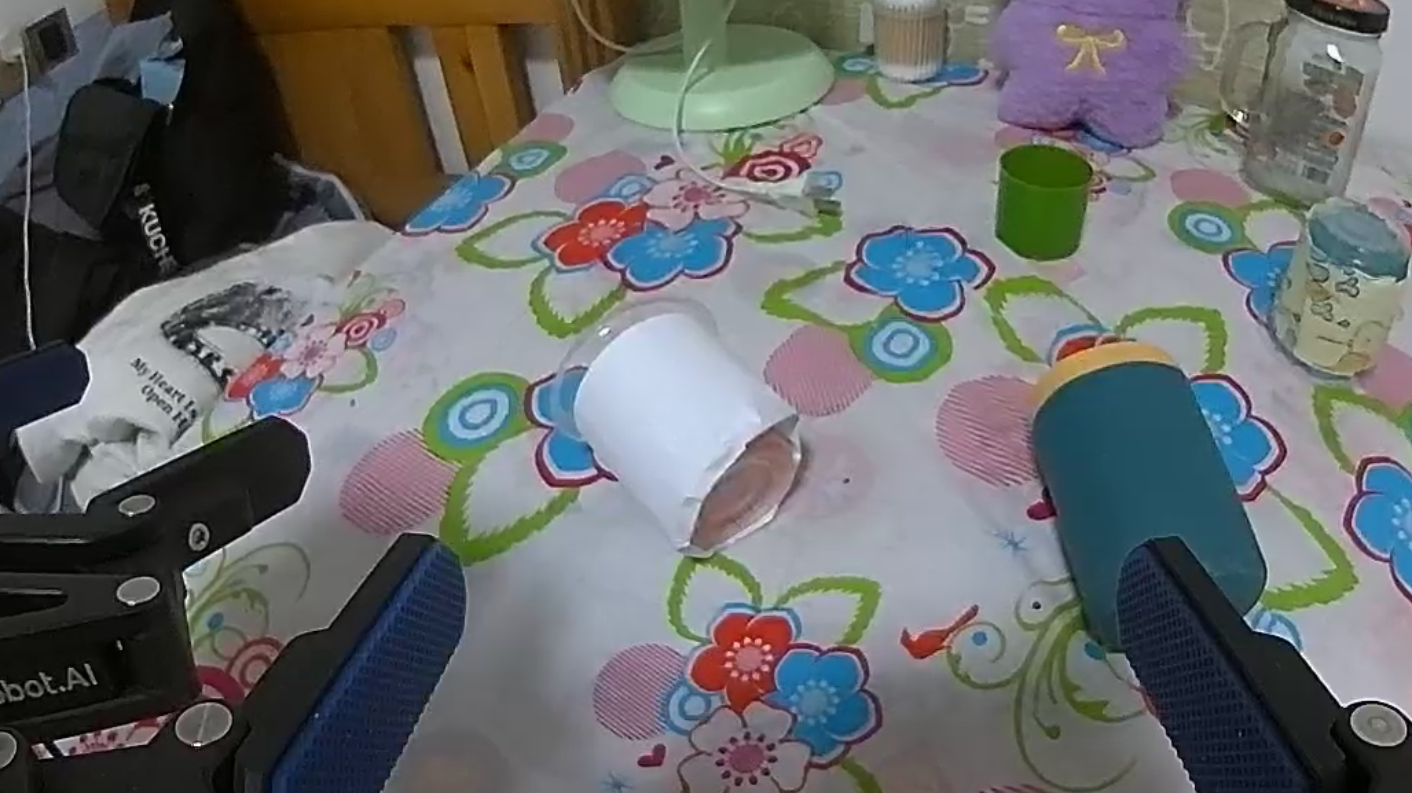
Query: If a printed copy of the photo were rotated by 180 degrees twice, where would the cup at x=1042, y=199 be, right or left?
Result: right
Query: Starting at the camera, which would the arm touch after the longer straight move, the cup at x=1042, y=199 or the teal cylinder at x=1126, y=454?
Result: the cup
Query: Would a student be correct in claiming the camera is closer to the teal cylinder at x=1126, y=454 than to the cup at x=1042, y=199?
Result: yes
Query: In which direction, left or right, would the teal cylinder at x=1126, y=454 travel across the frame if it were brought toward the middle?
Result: left
